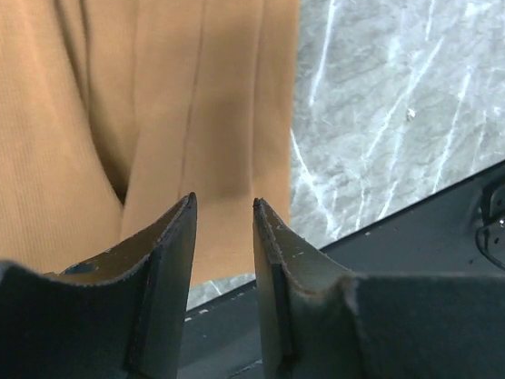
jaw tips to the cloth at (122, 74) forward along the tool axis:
6.1 cm
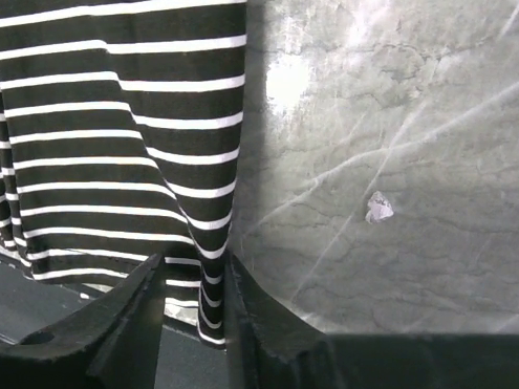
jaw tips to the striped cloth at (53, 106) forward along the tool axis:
3.5 cm
